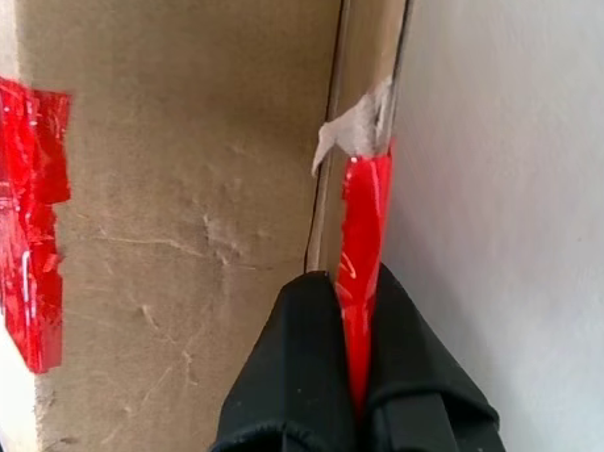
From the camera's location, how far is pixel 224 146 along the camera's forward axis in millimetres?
88

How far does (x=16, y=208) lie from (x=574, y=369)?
10.2 cm

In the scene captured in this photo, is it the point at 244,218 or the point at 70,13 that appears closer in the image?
the point at 70,13

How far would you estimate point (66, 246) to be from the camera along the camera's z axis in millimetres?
79

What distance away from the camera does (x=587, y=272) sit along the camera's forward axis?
0.308 feet

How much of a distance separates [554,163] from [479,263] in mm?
26

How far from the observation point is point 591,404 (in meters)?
0.096

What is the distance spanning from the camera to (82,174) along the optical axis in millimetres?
76

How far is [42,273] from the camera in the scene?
0.079m

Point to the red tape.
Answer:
(361, 243)

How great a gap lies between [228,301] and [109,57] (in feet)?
0.160

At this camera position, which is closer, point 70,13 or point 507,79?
point 70,13

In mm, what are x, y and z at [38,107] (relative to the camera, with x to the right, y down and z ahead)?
(-35, -16, 70)

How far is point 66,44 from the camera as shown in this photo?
0.069 m

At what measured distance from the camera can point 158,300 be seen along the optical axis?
0.092 m

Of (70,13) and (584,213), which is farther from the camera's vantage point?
(584,213)

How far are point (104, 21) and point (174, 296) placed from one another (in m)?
0.047

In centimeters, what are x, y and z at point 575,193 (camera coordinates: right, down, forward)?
(5.0, -0.6, 9.4)
